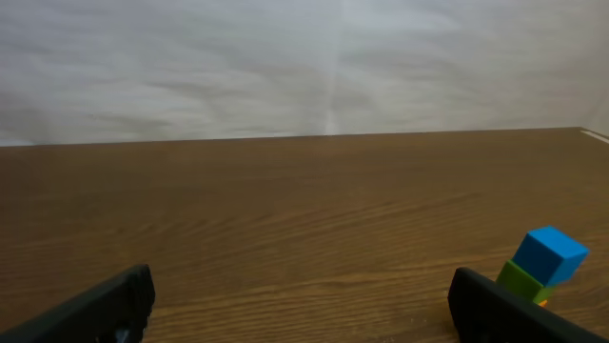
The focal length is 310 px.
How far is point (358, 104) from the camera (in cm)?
66.6
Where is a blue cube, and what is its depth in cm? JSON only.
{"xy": [550, 255], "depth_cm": 20.9}
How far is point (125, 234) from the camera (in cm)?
36.1
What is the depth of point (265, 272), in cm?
32.9
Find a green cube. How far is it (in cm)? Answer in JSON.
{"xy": [515, 279], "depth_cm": 23.1}
